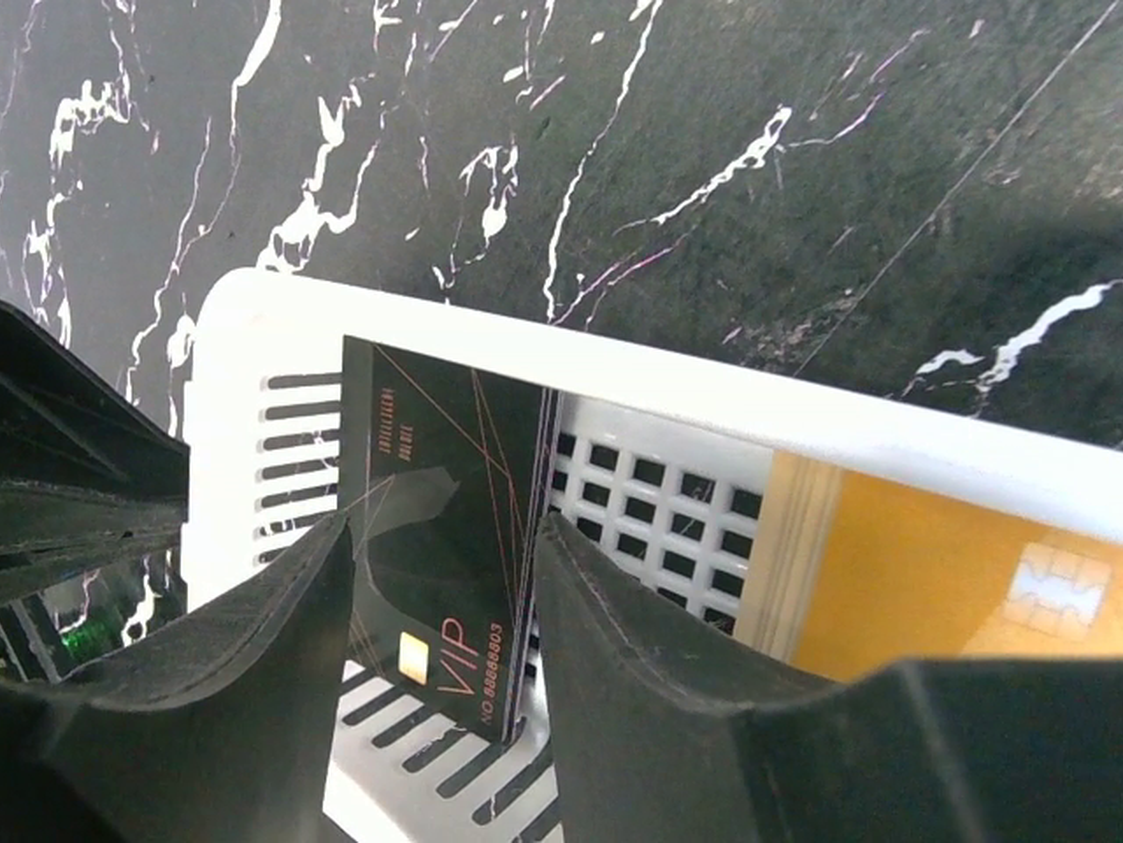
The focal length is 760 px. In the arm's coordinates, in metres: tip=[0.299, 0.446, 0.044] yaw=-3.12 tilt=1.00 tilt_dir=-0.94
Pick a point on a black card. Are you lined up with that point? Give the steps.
Black card: at (446, 425)
Where the gripper would land if it went straight down: (484, 515)
Error right in the image ≈ -0.009 m
Error up in the image ≈ 0.018 m
Image right, in the arm's axes = (cos(yaw), sin(yaw)) = (cos(-3.12), sin(-3.12)) = (-1.000, -0.022)
Image up, in the arm's axes = (-sin(yaw), cos(yaw)) = (0.022, -1.000)
Move = error right · image right + error up · image up = -0.009 · (-1.000, -0.022) + 0.018 · (0.022, -1.000) = (0.009, -0.018) m
Target = tip + move = (0.299, 0.446) + (0.009, -0.018) = (0.308, 0.428) m
Distance to move = √(0.009² + (-0.018)²) = 0.02012 m
Lined up (within 0.02 m)? 0.02012 ≥ 0.02, so no
